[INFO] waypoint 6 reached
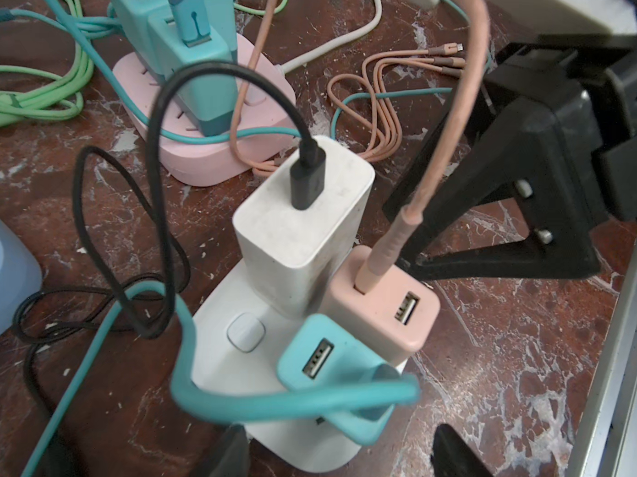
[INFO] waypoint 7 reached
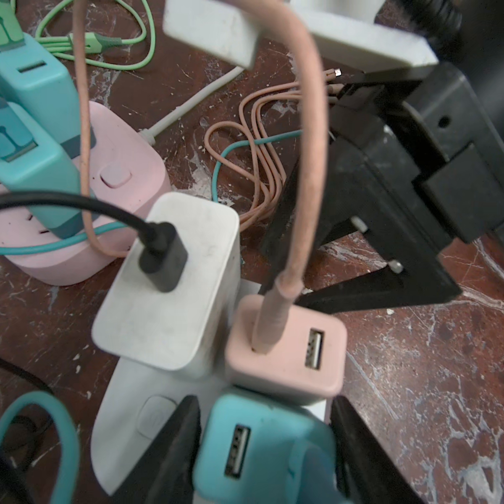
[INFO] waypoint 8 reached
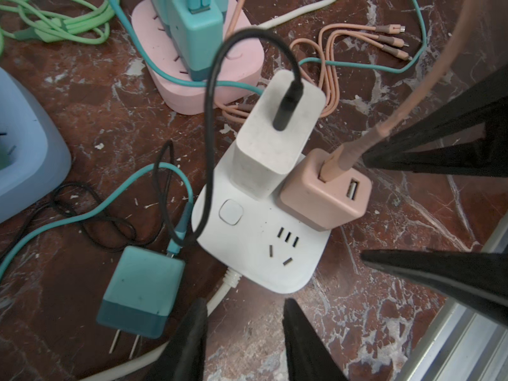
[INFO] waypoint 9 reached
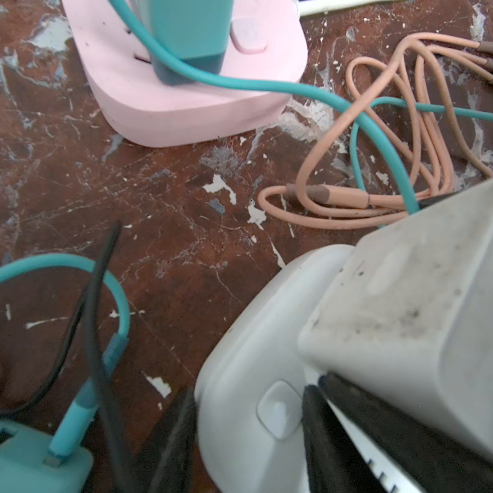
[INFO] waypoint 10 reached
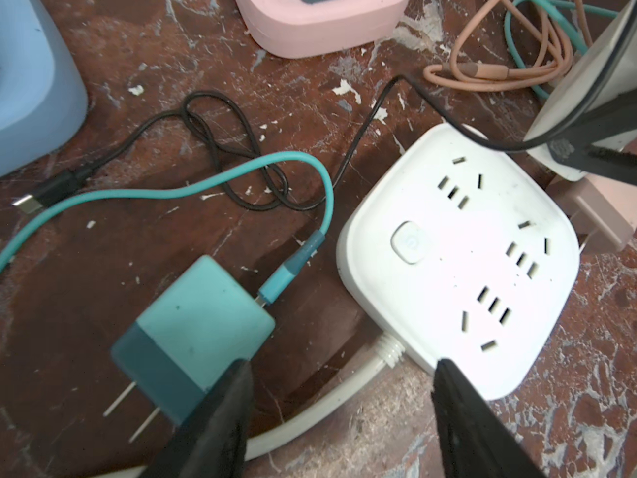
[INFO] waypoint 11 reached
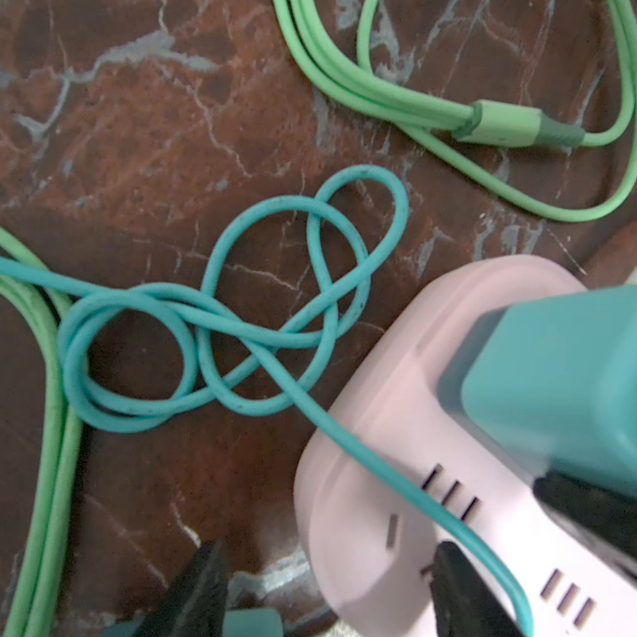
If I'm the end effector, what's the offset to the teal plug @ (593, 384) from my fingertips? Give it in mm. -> It's 40 mm to the right, 52 mm up and 9 mm back.
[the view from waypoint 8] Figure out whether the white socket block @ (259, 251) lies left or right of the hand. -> Right!
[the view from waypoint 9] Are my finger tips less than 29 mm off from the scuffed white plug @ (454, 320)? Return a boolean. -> False
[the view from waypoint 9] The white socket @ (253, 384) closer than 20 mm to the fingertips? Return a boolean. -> True
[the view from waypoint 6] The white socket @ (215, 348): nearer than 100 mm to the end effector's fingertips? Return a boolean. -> True
